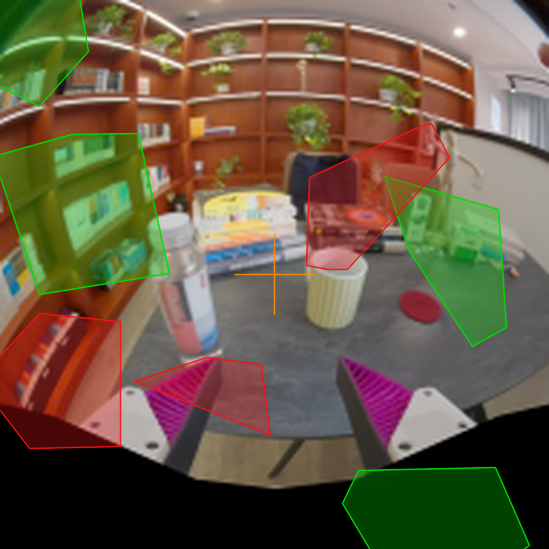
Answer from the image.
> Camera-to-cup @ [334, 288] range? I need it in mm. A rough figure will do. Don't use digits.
three hundred twenty-two millimetres
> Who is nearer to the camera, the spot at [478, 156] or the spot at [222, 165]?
the spot at [478, 156]
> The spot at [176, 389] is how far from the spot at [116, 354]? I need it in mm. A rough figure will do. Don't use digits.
one thousand four hundred seventy-eight millimetres
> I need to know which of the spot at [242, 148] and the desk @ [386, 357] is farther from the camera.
the spot at [242, 148]
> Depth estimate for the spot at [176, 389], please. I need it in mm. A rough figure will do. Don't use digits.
one hundred five millimetres
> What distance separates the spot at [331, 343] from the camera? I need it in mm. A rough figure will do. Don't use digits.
three hundred thirty-seven millimetres
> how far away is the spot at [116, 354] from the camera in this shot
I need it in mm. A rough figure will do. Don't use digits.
one thousand two hundred eight millimetres
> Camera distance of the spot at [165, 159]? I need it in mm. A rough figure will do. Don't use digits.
two thousand three hundred four millimetres
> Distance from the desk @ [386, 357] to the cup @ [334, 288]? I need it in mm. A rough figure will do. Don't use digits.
one hundred twenty-four millimetres
